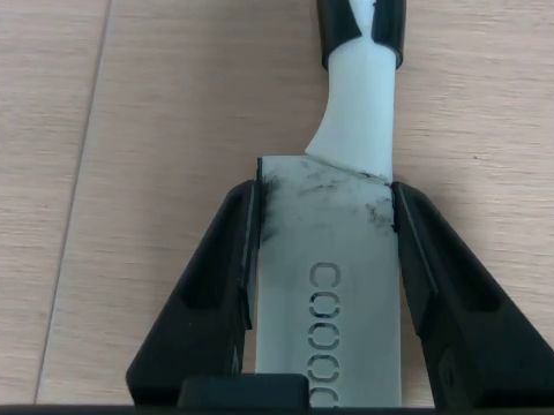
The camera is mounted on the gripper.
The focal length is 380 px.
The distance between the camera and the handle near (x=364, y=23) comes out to 140 millimetres.
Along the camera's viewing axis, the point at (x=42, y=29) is 162 millimetres out.
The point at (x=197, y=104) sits 150 millimetres from the camera.
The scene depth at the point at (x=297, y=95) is 149 millimetres.
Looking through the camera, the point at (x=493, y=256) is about 129 millimetres away.
